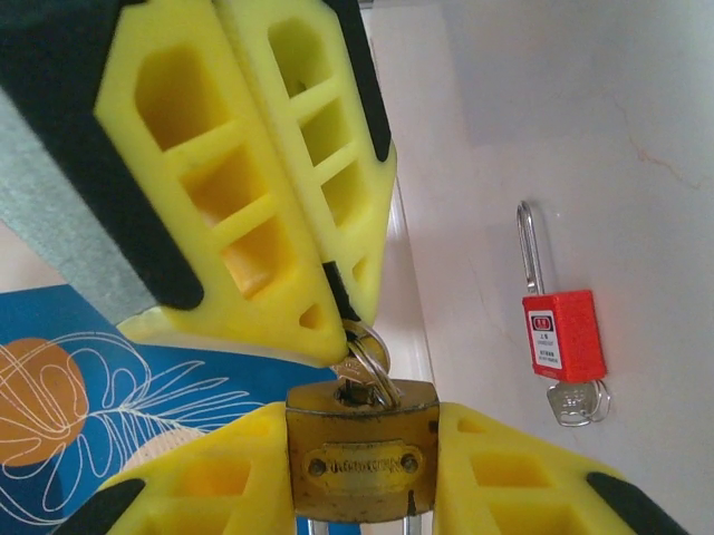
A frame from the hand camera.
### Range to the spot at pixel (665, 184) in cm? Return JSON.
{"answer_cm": 16.6}

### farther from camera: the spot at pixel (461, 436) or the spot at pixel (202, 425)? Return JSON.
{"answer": "spot at pixel (202, 425)"}

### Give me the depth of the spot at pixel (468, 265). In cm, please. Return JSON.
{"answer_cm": 39.8}

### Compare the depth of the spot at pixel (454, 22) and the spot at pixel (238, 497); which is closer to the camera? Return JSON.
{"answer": "spot at pixel (238, 497)"}

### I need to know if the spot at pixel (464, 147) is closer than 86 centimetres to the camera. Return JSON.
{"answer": true}

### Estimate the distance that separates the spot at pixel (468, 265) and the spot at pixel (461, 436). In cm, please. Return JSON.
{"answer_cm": 33.4}

